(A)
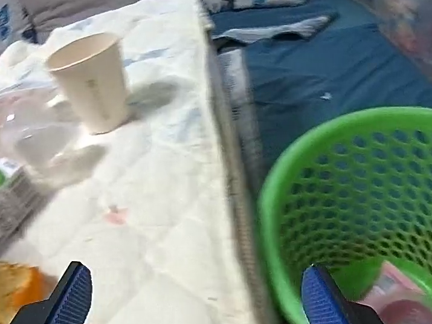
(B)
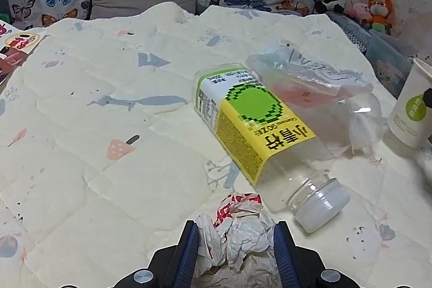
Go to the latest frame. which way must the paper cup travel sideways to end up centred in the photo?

Left.

